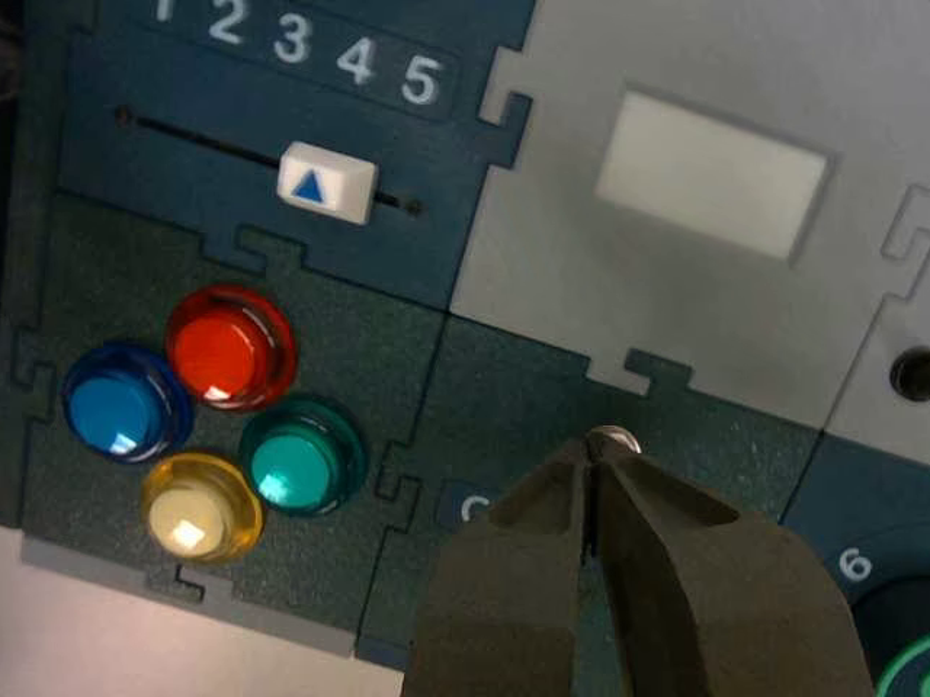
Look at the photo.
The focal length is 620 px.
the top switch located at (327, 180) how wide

Something like 14 mm.

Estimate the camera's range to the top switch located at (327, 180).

It's roughly 132 mm from the lens.

